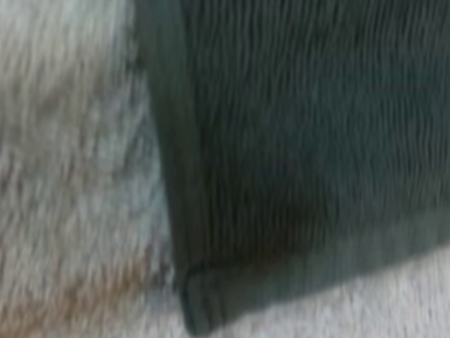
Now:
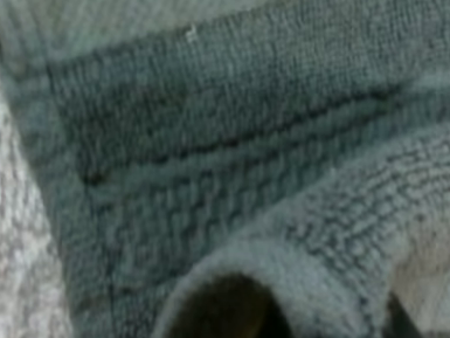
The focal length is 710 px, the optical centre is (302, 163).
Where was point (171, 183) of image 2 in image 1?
moved
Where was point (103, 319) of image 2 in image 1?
moved
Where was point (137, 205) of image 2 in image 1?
moved
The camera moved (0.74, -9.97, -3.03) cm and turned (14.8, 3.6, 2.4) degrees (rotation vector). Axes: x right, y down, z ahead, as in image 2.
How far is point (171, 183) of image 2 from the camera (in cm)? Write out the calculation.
In image 1: it moved, so can't triangulate
Depth by eye ≈ 11.4 cm
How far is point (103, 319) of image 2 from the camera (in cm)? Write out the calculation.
In image 1: it moved, so can't triangulate
Depth by eye ≈ 11.4 cm
